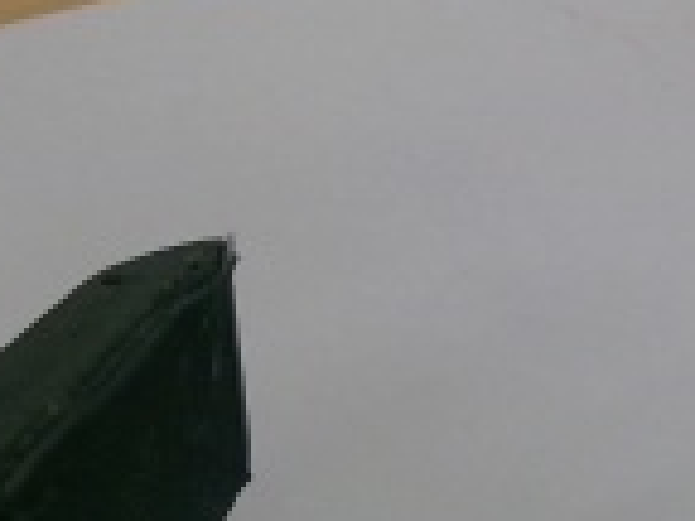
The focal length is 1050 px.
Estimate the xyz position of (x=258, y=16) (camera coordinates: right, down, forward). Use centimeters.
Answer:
(-3.2, -9.4, 41.5)

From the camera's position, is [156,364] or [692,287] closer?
[156,364]

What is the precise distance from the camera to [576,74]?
0.367 meters

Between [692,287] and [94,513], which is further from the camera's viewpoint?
[692,287]

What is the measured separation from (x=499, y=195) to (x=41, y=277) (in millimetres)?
135

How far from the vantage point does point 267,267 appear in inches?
12.38

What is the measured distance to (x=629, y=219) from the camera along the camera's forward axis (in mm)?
310

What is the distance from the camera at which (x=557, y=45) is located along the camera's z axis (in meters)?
0.381

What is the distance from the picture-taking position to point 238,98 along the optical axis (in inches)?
14.86

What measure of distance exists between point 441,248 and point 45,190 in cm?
12.8

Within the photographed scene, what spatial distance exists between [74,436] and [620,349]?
0.221m

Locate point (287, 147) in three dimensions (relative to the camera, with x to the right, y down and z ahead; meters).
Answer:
(-0.018, -0.037, 0.355)

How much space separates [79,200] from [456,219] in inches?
4.59

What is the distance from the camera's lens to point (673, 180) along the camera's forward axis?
32.0cm

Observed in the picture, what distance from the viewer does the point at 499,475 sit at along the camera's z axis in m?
0.252

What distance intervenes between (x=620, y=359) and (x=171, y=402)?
0.676ft

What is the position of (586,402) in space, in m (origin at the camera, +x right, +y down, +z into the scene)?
(0.061, 0.037, 0.263)

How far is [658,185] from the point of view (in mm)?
319

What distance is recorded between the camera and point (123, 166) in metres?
0.355
